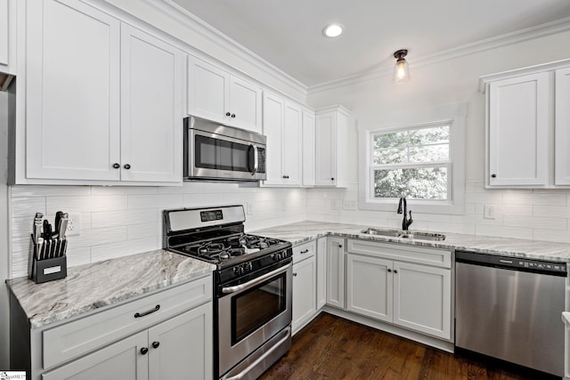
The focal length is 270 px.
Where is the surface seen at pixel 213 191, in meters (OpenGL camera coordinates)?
(-0.65, -0.02, -2.46)

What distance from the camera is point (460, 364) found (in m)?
2.14

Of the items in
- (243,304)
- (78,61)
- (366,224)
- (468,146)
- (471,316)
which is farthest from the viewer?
(366,224)

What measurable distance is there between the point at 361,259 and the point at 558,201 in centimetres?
171

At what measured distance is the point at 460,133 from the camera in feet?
8.82

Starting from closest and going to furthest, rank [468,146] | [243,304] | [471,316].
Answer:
[243,304] < [471,316] < [468,146]

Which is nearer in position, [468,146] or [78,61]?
[78,61]

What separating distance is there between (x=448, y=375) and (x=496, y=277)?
822 millimetres

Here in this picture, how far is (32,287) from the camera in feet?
4.17

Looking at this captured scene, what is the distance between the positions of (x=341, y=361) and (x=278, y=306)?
2.28 feet

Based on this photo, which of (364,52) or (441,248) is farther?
(364,52)

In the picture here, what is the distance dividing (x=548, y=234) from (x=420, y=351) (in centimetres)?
149

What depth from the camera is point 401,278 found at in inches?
96.0

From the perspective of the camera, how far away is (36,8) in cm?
122

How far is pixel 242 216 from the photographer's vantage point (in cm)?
266

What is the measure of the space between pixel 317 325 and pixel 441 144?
2304 mm

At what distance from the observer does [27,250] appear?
1439mm

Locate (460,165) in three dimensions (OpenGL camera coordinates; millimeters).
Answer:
(1752, 241, -2695)

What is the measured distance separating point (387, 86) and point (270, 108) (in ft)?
4.85

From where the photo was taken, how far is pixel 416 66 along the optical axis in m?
2.91

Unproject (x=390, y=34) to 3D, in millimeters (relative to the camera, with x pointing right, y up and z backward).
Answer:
(939, 1387, -2396)

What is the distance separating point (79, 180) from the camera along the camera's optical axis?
53.8 inches
